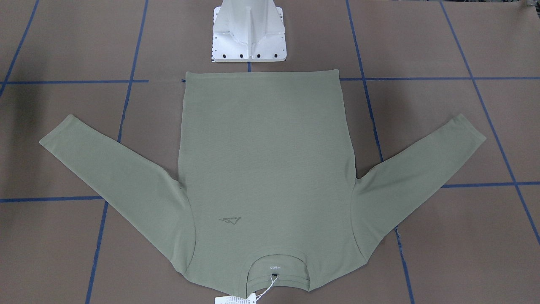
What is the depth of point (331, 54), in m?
1.062
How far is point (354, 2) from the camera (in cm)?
118.1
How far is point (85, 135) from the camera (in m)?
0.883
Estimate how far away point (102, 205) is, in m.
0.802
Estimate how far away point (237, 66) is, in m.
1.019
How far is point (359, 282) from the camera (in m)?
0.749
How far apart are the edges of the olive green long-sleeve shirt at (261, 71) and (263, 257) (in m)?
0.607
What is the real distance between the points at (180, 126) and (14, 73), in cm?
59.7
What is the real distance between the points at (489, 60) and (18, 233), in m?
1.602
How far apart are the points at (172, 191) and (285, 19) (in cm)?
76.0
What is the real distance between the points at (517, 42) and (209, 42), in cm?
118.6
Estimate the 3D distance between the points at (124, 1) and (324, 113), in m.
0.886
